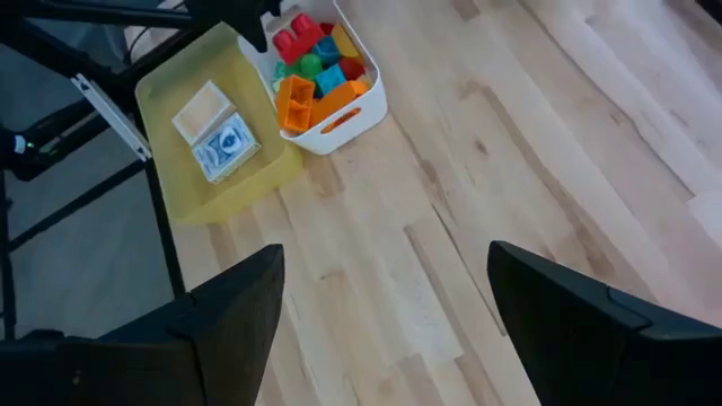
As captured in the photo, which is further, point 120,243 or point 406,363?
point 120,243

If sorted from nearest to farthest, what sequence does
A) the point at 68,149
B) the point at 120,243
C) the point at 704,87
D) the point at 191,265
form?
the point at 704,87
the point at 191,265
the point at 68,149
the point at 120,243

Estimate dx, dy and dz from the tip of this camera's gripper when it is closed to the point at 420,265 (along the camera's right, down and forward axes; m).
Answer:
(0.061, 0.058, 0.321)

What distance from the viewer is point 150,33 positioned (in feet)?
2.197

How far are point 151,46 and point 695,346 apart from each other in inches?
31.34

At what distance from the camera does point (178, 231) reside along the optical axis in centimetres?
55.1

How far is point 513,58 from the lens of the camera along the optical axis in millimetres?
453

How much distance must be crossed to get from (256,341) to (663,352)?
7.5 centimetres

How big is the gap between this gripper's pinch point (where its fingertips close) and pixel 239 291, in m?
0.049

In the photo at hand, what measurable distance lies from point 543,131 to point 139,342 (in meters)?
0.453

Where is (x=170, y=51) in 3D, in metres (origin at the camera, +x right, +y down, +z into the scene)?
(-0.322, -0.255, 0.623)

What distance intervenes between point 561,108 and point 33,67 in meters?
3.079

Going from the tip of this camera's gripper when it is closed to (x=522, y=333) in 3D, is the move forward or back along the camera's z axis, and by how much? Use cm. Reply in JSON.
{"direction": "back", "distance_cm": 2.1}

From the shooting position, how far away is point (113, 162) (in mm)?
1859

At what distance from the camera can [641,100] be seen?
0.397 metres

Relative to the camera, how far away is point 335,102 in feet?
1.459

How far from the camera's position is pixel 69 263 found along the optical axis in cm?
178.7

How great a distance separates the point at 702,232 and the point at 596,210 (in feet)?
0.299

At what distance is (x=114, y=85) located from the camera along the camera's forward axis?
583mm

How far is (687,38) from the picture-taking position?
1.303ft

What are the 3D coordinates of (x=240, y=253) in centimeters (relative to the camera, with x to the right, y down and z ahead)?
(-16.4, 7.3, 50.9)

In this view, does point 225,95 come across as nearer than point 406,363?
No

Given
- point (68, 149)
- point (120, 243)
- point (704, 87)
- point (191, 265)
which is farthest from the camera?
point (120, 243)

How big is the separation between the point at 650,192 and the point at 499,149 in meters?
0.156

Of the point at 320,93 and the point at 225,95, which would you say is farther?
the point at 225,95

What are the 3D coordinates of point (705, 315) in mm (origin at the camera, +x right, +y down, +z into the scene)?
(322, 107, 338)

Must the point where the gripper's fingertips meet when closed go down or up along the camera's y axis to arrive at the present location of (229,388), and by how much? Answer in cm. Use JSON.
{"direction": "down", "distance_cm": 1.8}
